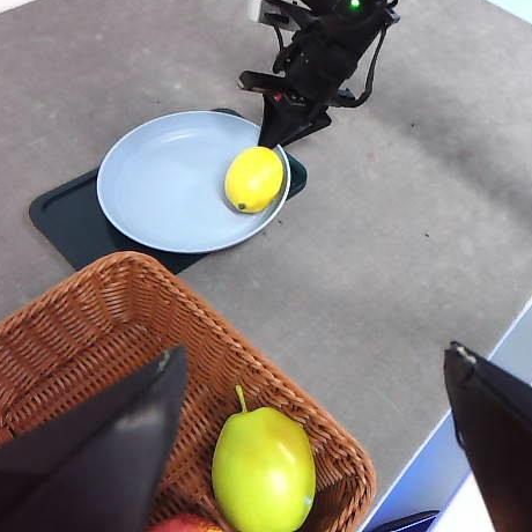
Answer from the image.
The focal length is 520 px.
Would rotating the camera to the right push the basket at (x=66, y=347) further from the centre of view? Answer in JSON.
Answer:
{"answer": "yes"}
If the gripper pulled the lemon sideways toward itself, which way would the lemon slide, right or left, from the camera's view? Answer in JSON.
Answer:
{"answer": "right"}
